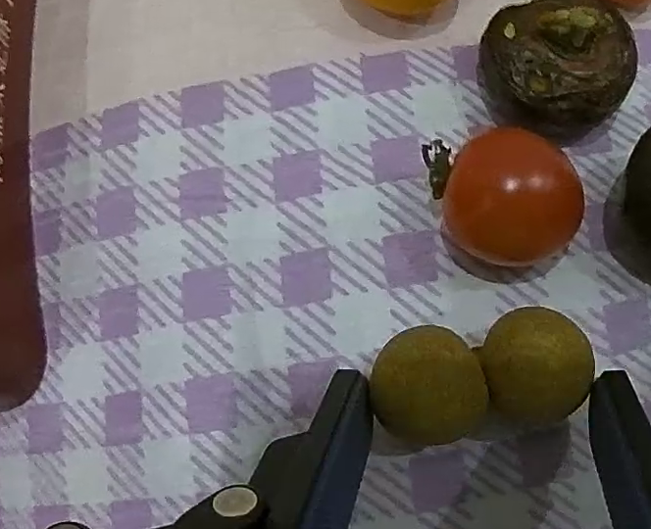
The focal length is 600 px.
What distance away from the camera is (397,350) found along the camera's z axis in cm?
12.2

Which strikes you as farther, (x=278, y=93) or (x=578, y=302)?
(x=278, y=93)

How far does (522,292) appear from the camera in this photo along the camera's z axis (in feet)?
0.455

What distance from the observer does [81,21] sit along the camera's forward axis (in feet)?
0.582

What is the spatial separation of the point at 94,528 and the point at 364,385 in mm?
82

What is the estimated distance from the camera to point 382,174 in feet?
0.493

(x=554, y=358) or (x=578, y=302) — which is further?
(x=578, y=302)

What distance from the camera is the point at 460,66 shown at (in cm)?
15.6

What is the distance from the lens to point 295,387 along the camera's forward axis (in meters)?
0.139

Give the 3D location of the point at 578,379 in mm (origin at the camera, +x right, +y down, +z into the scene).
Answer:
(51, 24, 114)

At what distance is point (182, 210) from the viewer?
0.154 meters

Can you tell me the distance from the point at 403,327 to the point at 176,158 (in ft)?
0.244

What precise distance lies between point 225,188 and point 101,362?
55mm

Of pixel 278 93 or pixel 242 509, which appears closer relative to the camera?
pixel 242 509

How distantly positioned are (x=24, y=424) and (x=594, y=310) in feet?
0.495

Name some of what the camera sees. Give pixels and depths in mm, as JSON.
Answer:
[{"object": "checked cloth", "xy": [192, 204], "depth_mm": 154}, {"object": "red tomato", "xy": [513, 196], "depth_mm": 119}]

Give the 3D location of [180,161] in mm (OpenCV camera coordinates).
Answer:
(-39, -27, 158)

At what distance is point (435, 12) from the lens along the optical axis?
0.162m
